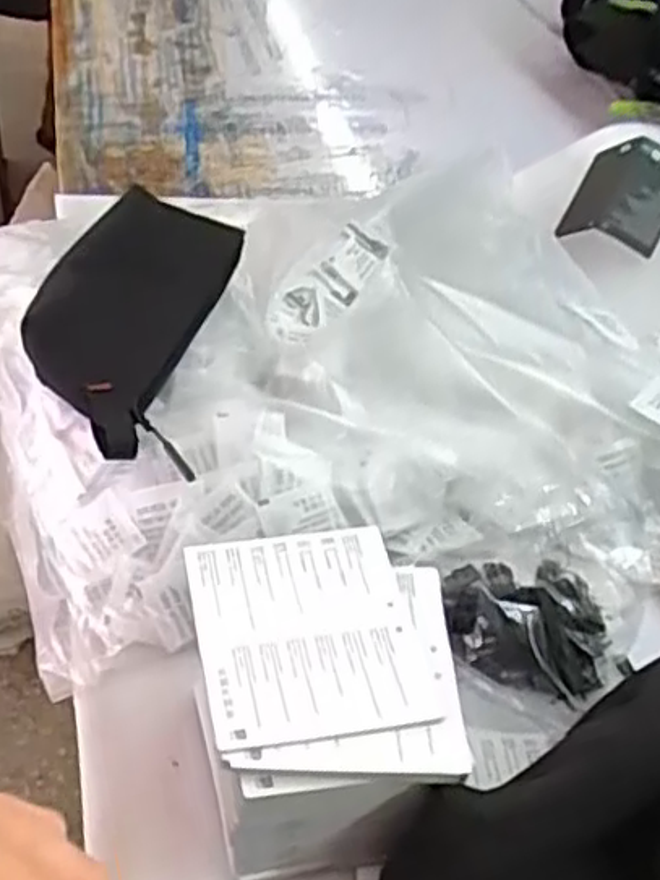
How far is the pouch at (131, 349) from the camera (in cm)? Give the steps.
Opposite edges: (161, 199), (107, 460)
True span ≈ 15.7 cm
Span in pixels = √((161 − 107)² + (460 − 199)²) = 267 px
Focal length ≈ 940 px
Depth = focal length × true span / span in pixels = 940 × 15.7 / 267 = 55.3 cm
